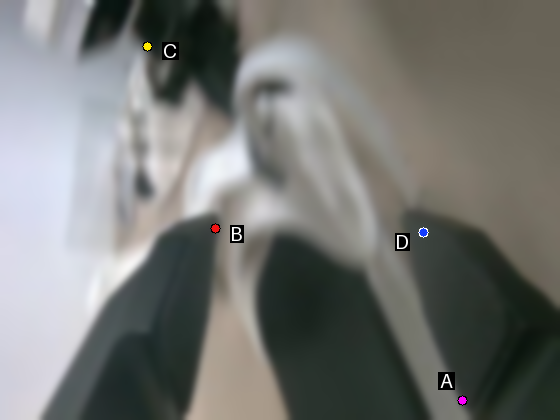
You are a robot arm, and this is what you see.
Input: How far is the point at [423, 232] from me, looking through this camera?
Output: Approximately 8.8 cm
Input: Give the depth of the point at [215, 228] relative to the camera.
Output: Approximately 9.7 cm
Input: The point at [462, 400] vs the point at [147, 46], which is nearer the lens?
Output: The point at [462, 400]
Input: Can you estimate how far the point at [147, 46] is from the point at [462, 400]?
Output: Approximately 22.8 cm
